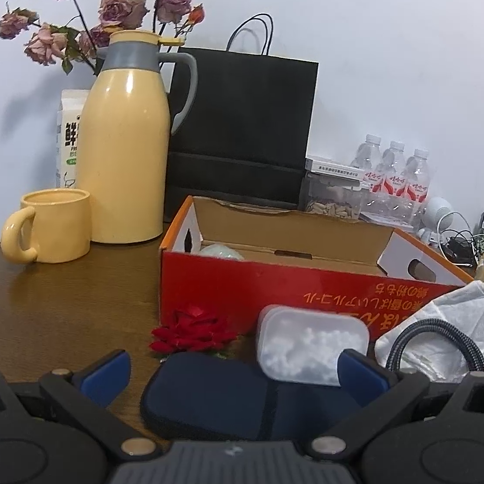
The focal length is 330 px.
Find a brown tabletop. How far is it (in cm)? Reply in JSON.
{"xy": [20, 295], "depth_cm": 27.9}
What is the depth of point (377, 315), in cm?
27.3
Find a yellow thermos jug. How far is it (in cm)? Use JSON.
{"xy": [126, 156], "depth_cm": 39.7}
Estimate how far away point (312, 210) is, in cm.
56.8
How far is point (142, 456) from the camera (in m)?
0.06
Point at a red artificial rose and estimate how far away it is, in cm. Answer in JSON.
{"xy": [192, 332], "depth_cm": 22.2}
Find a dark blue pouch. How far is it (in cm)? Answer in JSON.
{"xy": [220, 399], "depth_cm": 16.9}
